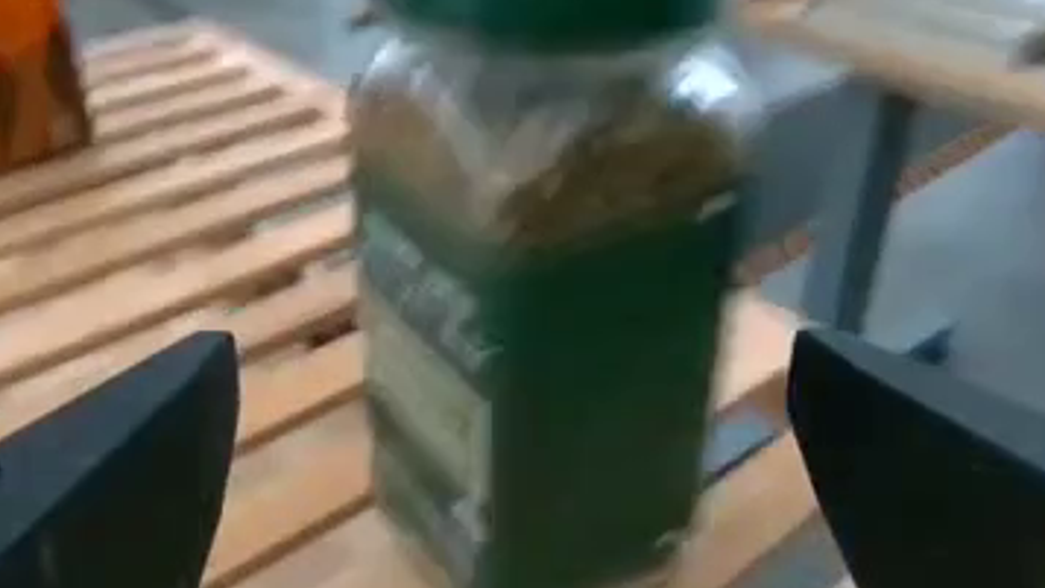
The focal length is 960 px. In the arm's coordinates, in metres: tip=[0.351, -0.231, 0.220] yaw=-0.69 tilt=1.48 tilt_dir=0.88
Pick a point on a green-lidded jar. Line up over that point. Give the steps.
Green-lidded jar: pixel (542, 255)
Spot straight below the gripper: (521, 384)
Offset right in the picture ≈ 0.002 m
Offset up in the picture ≈ 0.004 m
Picture right, in the arm's axes = (cos(yaw), sin(yaw)) = (cos(-0.69), sin(-0.69)) = (0.771, -0.637)
Picture up, in the arm's axes = (-sin(yaw), cos(yaw)) = (0.637, 0.771)
Move = offset right × picture right + offset up × picture up = 0.002 × (0.771, -0.637) + 0.004 × (0.637, 0.771) = (0.004, 0.002) m
Goal = tip + move = (0.351, -0.231) + (0.004, 0.002) = (0.355, -0.229) m
Length of the move = √(0.004² + 0.002²) = 0.004 m
Lined up before the move (within 0.02 m)? 0.004 < 0.02, so yes
